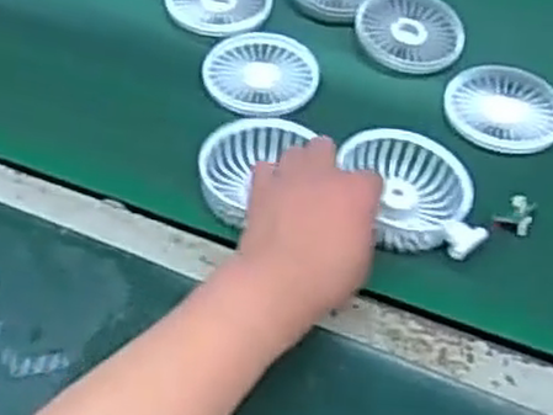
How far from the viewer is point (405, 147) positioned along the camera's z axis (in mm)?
634

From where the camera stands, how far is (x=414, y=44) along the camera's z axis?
2.393 feet

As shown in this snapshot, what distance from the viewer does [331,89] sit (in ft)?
2.272

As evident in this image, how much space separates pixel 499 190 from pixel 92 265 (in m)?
0.284

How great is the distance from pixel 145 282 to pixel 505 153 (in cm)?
27.7

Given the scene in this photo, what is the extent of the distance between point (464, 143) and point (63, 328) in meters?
0.316

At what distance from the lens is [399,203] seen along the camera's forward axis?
23.99 inches

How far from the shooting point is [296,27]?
743 millimetres

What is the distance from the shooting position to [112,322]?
54.7cm

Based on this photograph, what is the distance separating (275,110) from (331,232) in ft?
0.661

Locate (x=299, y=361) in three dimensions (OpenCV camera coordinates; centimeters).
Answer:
(1.3, 8.9, 53.0)

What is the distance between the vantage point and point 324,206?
1.655 feet

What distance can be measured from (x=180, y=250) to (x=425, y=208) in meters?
0.166

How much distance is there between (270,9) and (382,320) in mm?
316

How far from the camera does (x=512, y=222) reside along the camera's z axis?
61.4 centimetres

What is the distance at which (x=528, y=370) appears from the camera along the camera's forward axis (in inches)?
21.33

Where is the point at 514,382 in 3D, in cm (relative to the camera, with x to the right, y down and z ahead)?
(13.9, 10.2, 53.7)

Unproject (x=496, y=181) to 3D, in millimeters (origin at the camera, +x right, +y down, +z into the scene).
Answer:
(155, -19, 636)
